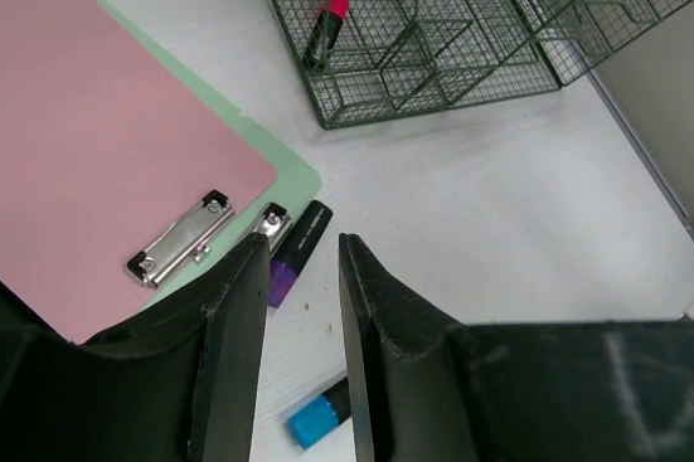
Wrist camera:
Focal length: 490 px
Question: width of the blue cap at (314, 421)? A rough figure will do. Say it as you would aloud.
Answer: Three centimetres

Question: Of the green clipboard at (297, 184) and the blue cap at (314, 421), which has the smaller depth?
Answer: The blue cap

Question: Quick check: how far is the purple highlighter at (297, 247) from the green clipboard at (297, 184)? A rough figure will do. Say it as you would aloud.
Answer: Seven centimetres

Question: Checking: how far is the pink clipboard at (64, 149) from the blue cap at (314, 421)? A rough figure will do. Say it as you would aloud.
Answer: Twenty-eight centimetres

